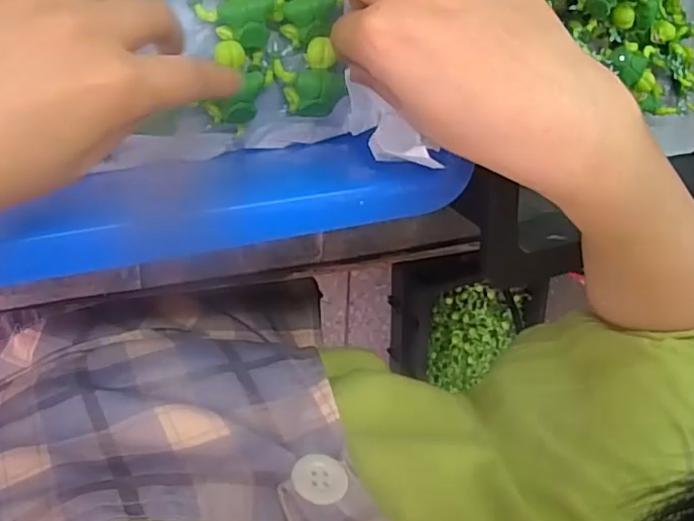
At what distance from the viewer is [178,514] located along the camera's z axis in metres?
0.201

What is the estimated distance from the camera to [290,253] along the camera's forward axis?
0.357 meters

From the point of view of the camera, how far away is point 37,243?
8.25 inches

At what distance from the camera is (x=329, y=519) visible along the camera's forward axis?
233mm

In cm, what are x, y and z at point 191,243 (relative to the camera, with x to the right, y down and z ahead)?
(-5.8, -0.6, 22.7)

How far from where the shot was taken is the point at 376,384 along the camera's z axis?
12.68 inches

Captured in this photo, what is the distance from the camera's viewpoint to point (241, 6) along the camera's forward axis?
0.272m

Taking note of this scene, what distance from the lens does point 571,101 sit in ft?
0.652

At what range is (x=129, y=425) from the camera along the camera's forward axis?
0.253 m

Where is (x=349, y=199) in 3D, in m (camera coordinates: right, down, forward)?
(0.001, -0.025, 0.253)

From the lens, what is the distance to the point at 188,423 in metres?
0.255

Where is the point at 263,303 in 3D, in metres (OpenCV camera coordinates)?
(-0.059, 0.031, 0.440)
